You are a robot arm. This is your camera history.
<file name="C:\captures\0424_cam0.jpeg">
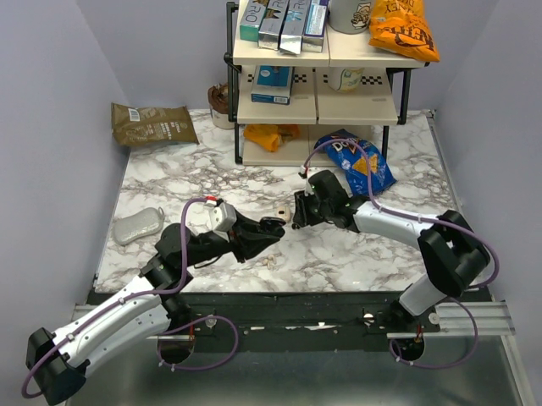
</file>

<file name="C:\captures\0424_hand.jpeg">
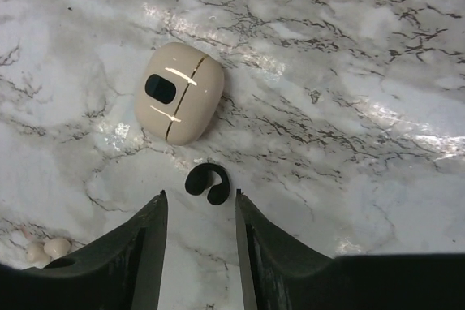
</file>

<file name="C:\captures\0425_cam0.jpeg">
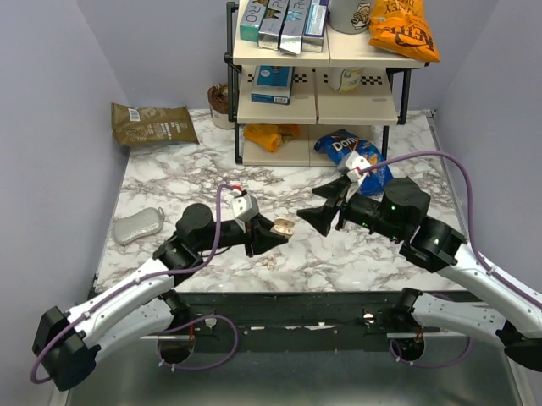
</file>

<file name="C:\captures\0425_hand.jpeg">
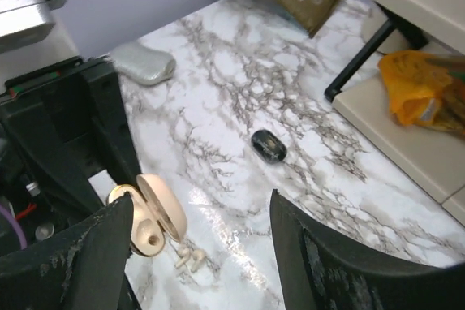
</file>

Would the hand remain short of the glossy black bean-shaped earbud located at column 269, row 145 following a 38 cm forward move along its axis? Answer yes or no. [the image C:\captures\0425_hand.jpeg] No
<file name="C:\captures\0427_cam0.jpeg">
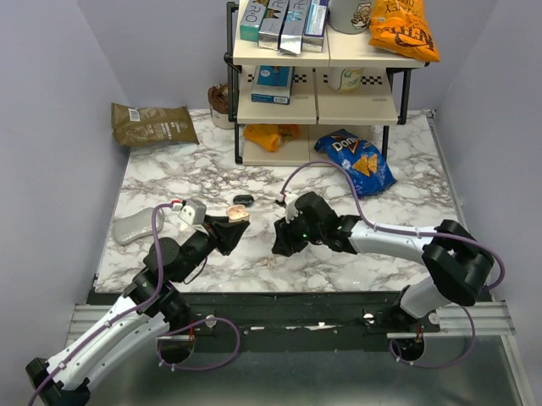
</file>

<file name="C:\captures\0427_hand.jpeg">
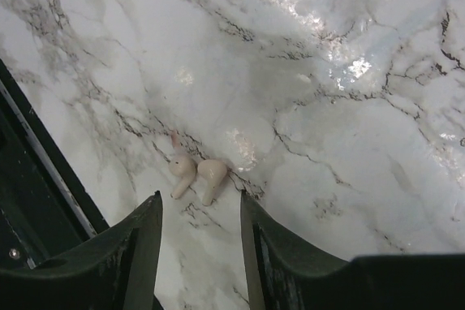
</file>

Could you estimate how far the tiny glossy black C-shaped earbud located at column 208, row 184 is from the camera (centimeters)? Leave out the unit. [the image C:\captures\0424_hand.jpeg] 19.6
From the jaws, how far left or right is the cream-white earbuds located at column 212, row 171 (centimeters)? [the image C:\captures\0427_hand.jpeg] 0.5 to the right
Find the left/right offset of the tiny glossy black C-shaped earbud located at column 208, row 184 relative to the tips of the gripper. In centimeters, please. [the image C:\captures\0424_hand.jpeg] 0.3 to the right
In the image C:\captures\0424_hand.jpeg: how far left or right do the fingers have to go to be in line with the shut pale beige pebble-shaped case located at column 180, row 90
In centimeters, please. 1.1 to the left
